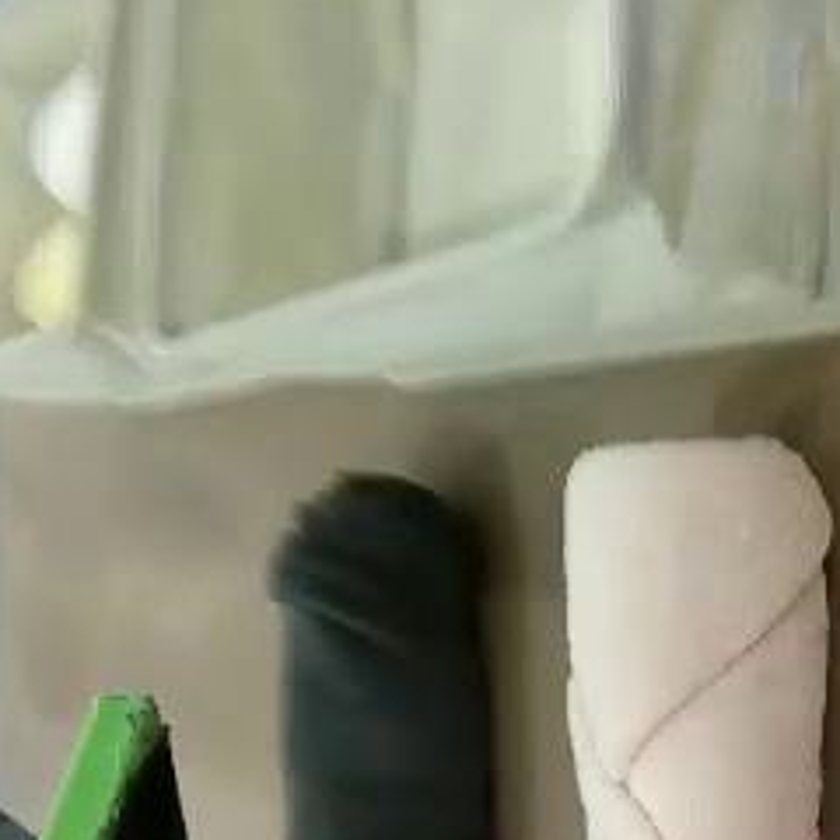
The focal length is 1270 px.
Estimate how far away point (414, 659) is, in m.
0.461
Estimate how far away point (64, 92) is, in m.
0.768
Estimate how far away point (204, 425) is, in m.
0.693
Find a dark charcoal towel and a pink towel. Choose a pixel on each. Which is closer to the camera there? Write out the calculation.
Dark charcoal towel: pixel (379, 568), depth ≈ 46.7 cm
Pink towel: pixel (698, 537), depth ≈ 34.3 cm
Comparison: 34.3 < 46.7
Closer to the camera: pink towel
